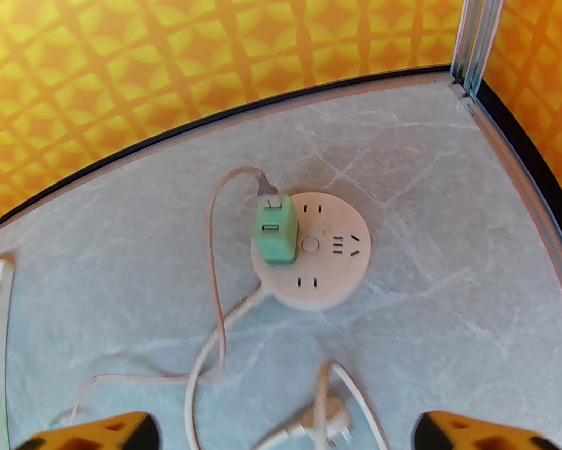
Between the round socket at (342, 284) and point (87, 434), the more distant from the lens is the round socket at (342, 284).
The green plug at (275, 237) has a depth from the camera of 241 mm.
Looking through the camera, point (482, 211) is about 302 mm away.
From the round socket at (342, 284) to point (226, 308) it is 105 mm.
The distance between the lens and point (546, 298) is 251 mm.
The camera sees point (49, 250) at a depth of 366 mm.
